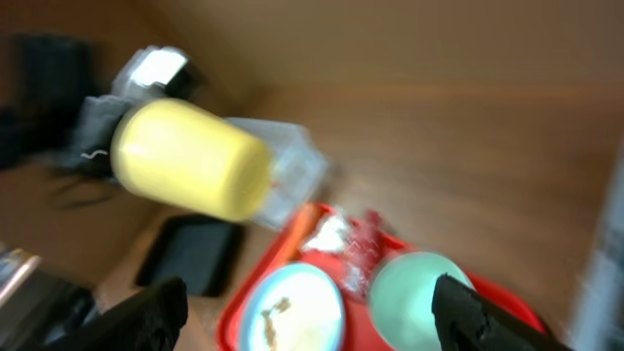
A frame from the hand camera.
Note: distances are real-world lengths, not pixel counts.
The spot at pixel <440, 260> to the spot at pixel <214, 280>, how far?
About 41.8 cm.

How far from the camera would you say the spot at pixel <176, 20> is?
Looks like 90.2 cm.

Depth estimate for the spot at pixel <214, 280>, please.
Roughly 60.6 cm.

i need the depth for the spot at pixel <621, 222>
Roughly 26.8 cm.

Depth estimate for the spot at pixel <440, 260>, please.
The depth is 38.7 cm.

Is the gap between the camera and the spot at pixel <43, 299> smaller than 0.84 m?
no

